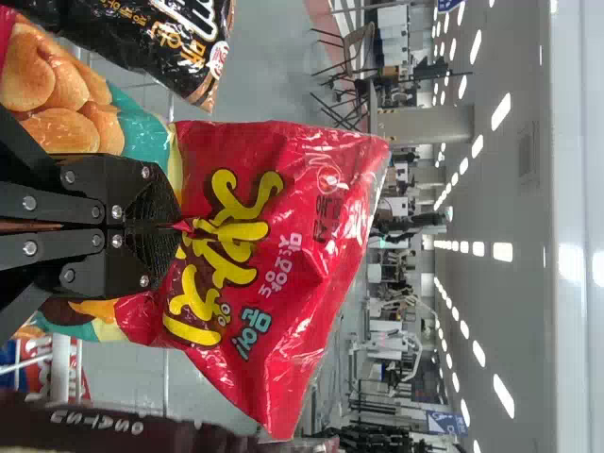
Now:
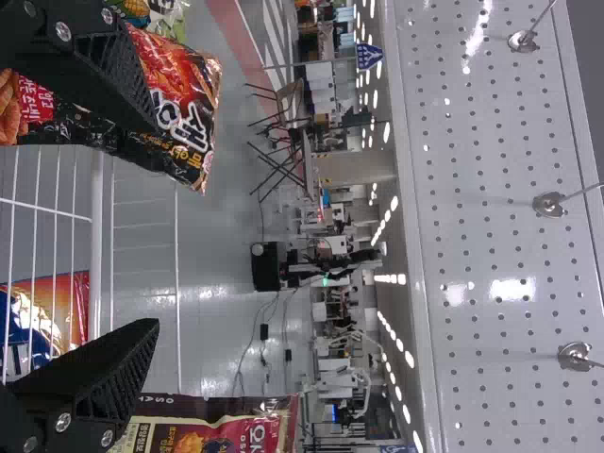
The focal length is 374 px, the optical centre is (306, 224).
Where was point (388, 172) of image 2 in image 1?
[460, 131]
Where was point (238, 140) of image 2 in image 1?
[300, 90]
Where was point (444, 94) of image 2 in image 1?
out of view
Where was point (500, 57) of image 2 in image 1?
out of view
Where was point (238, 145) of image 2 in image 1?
[299, 96]
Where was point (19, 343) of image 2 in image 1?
out of view
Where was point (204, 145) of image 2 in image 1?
[210, 29]
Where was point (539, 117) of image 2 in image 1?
out of view
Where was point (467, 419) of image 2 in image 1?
out of view
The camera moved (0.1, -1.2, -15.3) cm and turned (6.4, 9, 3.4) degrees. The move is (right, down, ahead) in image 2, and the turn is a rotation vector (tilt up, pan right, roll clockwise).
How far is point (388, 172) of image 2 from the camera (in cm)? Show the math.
Match in image 1: (460, 131)
Lens distortion: small
Corrected for the turn = (460, 131) rotated by (-6.4, -9, -3.4) degrees = (388, 171)
Parallax in y = 171 - 172 = -1 px, too small to triangulate
Depth ≈ 560.6 cm
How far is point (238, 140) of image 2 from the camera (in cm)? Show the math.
Match in image 1: (300, 90)
Lens distortion: small
Corrected for the turn = (300, 90) rotated by (-6.4, -9, -3.4) degrees = (235, 136)
Parallax in y = 136 - 140 = -4 px, too small to triangulate
Depth ≈ 388.3 cm
